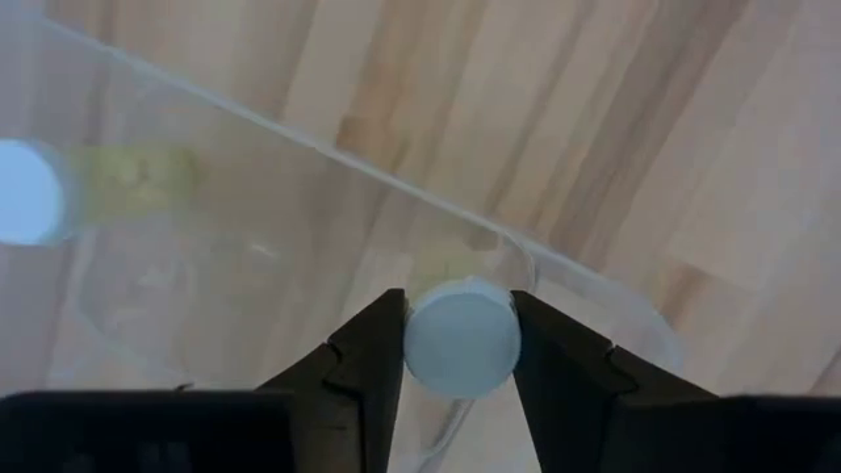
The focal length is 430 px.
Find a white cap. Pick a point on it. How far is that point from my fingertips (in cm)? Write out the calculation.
Where the fingertips would meet: at (463, 315), depth ≈ 11.0 cm
White cap: at (463, 327), depth ≈ 9.1 cm
Ahead = object depth − fingertip depth = 9.1 − 11.0 = -1.9 cm
Right of the fingertips ≈ -0.2 cm
Down from the fingertips ≈ 0.0 cm
Distance = √(ahead² + right² + down²) = √((-1.9)² + (-0.2)² + 0.0²) = 1.9 cm
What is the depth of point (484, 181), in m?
0.165
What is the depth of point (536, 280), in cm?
17.6
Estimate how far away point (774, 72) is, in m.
0.156
